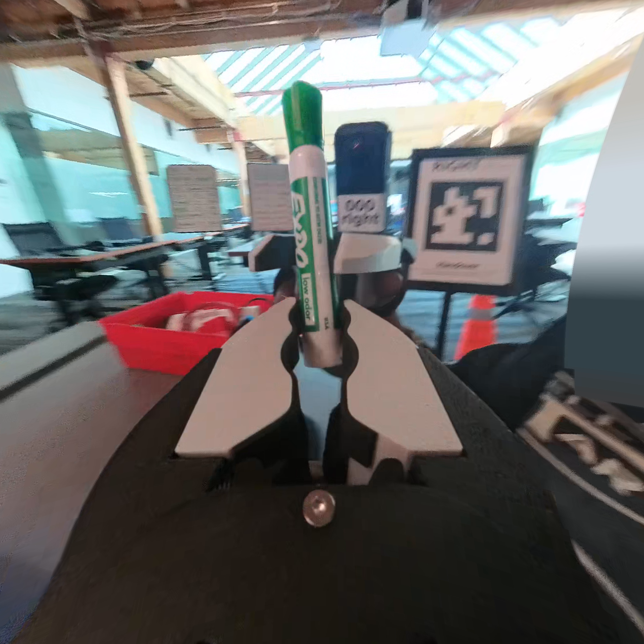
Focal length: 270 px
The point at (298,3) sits 3.1 m from the camera.
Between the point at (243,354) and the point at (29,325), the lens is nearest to the point at (243,354).
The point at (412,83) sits 4.9 m from the camera.
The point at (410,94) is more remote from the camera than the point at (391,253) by 4.9 m.
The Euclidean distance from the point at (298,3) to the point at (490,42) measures 3.0 m.
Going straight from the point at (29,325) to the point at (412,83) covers 6.7 m.
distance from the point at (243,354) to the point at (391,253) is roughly 0.1 m
